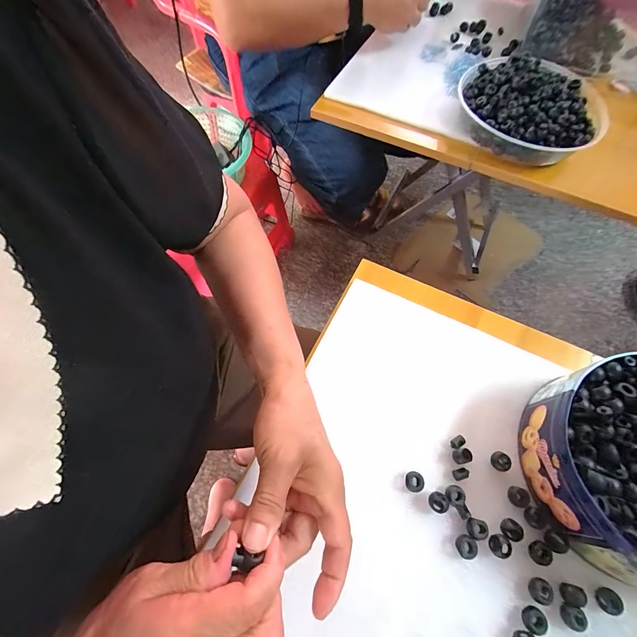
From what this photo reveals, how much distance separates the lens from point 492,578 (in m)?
0.279

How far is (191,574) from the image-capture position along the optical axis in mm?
186

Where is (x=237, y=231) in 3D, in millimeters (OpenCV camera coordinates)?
(-81, -87, 321)

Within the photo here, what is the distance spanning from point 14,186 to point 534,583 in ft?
1.457

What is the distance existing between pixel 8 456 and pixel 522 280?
3.943 feet

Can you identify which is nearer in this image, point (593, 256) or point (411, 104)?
point (411, 104)

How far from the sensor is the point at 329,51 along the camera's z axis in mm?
762

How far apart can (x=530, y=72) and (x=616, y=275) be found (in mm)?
869

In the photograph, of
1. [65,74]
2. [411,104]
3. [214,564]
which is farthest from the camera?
[411,104]

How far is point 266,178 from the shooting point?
953 millimetres

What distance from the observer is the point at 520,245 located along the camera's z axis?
108.7 centimetres

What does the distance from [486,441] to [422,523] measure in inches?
3.89

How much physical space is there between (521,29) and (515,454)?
846mm

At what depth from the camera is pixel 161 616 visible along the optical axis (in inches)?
6.60

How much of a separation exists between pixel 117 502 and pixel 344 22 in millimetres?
814

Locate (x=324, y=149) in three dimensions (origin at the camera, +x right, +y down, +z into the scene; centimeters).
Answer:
(1.4, -37.2, 70.7)

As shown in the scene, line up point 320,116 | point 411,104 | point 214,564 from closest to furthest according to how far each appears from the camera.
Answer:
point 214,564
point 320,116
point 411,104

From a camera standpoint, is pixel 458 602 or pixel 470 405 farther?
pixel 470 405

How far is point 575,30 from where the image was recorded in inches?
25.75

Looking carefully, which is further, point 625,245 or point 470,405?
point 625,245

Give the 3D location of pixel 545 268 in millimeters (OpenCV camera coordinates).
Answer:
(734, -161, 1037)

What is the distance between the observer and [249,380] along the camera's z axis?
1.403 feet

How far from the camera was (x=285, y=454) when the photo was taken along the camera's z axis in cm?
21.8
